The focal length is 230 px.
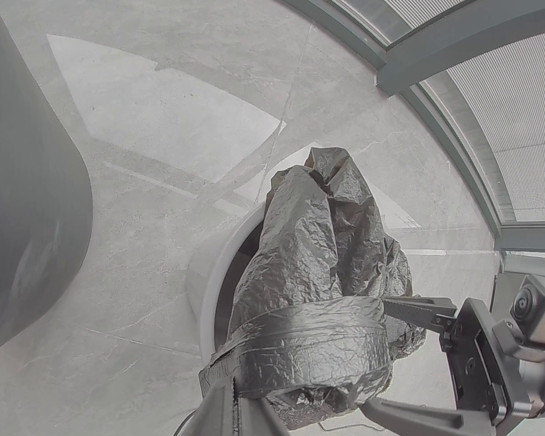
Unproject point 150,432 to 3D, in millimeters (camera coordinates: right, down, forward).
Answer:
(-219, 398, 280)

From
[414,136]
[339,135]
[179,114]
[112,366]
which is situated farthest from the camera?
[414,136]

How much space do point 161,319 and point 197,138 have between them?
32.4 centimetres

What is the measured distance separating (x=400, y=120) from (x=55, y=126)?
2.962 feet

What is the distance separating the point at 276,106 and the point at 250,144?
0.119 metres

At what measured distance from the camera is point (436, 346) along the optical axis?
815 millimetres

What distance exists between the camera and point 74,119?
298 millimetres

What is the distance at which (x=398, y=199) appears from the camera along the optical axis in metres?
0.680

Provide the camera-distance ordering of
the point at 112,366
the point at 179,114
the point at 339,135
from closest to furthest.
the point at 112,366, the point at 179,114, the point at 339,135

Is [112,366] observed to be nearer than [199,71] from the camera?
Yes

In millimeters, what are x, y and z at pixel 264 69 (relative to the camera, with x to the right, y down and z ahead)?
(-8, -337, 496)

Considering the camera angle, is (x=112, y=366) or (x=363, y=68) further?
(x=363, y=68)

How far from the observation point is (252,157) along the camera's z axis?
1.477ft

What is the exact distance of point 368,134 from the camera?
0.640 m

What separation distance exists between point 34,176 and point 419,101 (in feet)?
3.556

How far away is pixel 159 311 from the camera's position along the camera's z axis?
13.05 inches

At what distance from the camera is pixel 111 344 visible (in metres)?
0.283

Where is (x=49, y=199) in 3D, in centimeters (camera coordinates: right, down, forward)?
(-17.2, -2.3, 13.4)

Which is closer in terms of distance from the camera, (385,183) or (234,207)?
(234,207)

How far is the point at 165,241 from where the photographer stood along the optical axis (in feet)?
1.155

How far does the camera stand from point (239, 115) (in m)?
0.448

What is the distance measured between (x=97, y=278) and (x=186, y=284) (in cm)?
14.7

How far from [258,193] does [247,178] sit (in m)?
0.033
